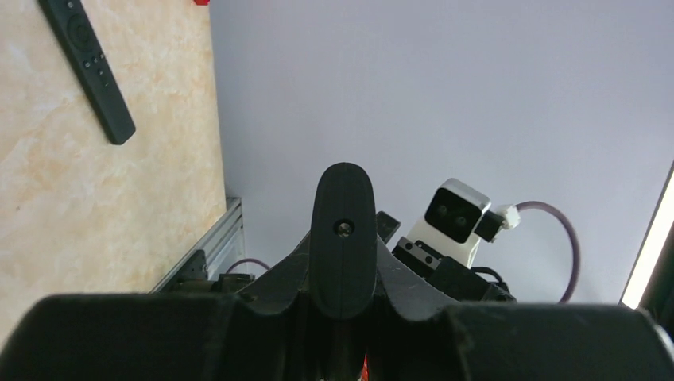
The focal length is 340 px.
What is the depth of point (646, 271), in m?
2.08
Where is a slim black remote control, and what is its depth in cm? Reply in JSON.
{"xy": [87, 59], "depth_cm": 33.5}
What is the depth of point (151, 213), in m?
0.47
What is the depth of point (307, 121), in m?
0.73
